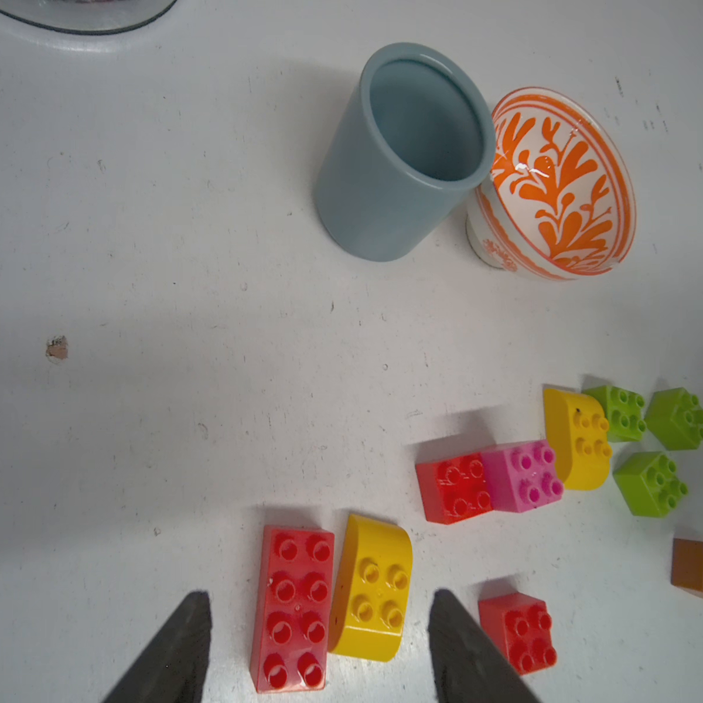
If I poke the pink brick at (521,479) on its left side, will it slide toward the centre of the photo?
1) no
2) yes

1

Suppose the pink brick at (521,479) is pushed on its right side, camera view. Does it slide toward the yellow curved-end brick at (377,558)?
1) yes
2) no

1

